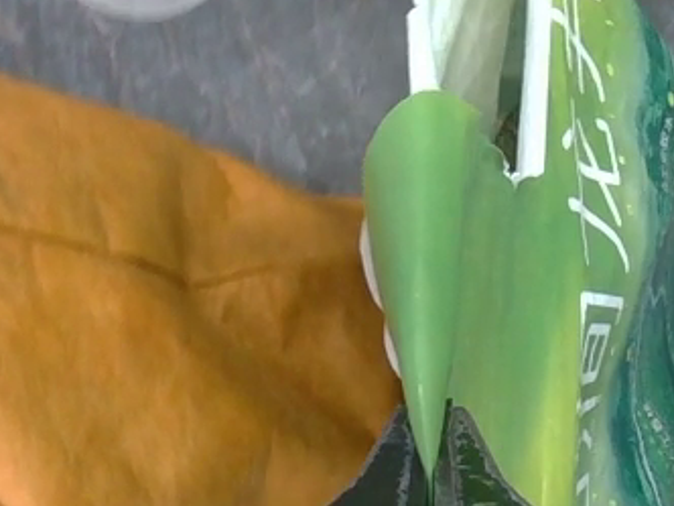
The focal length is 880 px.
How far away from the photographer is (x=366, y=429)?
0.38 meters

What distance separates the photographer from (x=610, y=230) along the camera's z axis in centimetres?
20.4

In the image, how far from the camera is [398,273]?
0.13 metres

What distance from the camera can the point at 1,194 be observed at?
327 mm

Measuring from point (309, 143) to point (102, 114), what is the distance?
118 mm

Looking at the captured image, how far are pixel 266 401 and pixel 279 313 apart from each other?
0.190 ft

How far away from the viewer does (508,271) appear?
0.554 feet

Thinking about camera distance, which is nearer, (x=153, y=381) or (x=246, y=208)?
(x=153, y=381)

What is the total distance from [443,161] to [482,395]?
44mm

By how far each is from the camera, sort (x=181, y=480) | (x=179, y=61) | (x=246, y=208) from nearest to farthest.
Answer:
(x=181, y=480), (x=246, y=208), (x=179, y=61)

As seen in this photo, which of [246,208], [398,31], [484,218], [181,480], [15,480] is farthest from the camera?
[398,31]

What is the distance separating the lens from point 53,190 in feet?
1.14

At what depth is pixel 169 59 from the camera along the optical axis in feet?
1.71

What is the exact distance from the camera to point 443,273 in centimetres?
13.0

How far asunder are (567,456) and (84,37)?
44.5 centimetres

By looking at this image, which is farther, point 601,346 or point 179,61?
point 179,61

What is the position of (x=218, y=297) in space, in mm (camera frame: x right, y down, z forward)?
(-50, 20, 389)

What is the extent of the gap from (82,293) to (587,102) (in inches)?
7.68

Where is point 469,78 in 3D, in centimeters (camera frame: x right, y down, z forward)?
(2.8, -3.6, 18.1)

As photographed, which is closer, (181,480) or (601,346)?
(601,346)

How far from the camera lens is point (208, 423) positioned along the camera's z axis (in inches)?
12.51

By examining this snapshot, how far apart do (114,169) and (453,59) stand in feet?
0.76

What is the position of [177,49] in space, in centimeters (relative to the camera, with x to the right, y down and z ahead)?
(-8.8, -11.4, 52.0)
